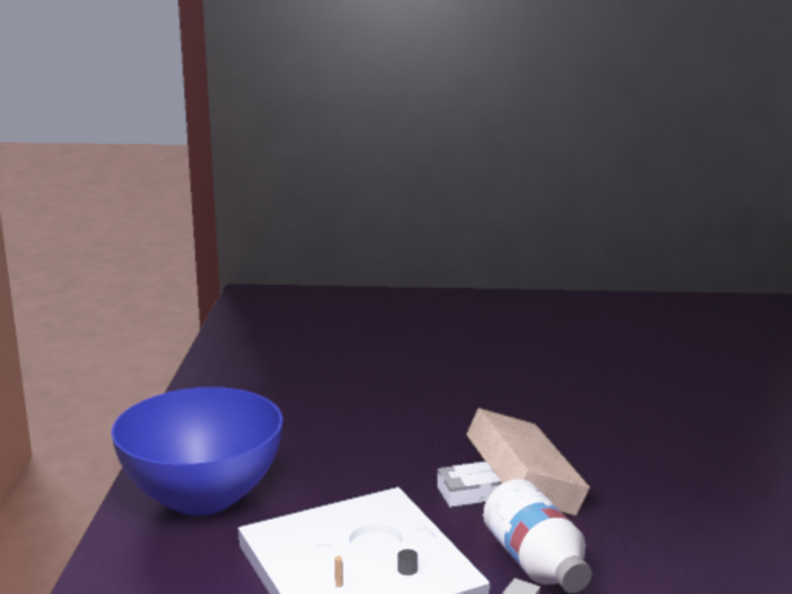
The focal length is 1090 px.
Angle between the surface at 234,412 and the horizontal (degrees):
73°
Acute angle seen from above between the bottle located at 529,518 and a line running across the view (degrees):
69°
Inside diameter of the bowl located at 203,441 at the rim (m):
0.168m
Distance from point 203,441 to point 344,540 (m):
0.238m
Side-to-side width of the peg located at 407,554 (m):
0.020m
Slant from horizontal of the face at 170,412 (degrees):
75°
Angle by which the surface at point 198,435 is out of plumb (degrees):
33°
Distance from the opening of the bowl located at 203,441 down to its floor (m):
0.088m
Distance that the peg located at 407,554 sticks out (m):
0.016m
